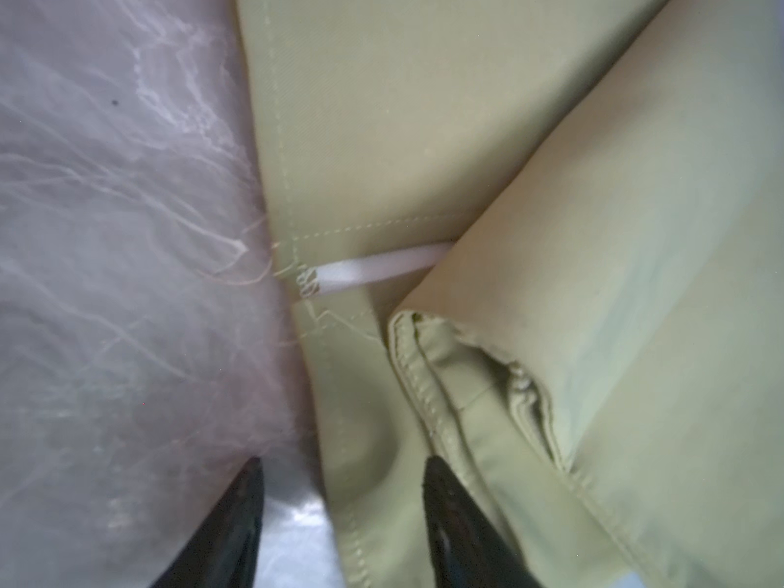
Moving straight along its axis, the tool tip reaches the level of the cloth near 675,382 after 1.2 inches.
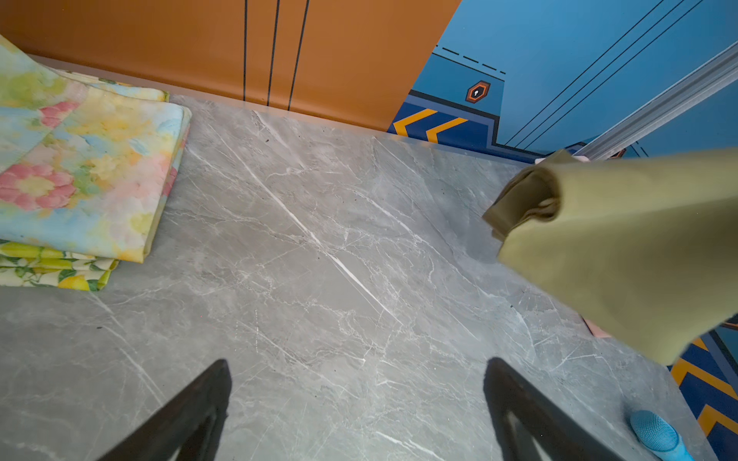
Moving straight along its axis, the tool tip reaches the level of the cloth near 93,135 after 8.1 inches.
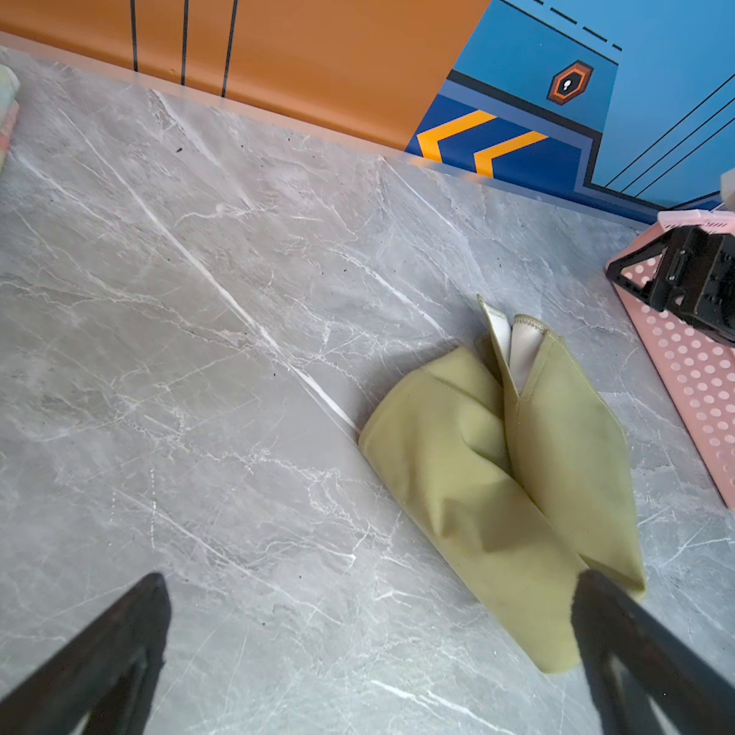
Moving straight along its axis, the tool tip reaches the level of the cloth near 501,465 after 7.6 inches.
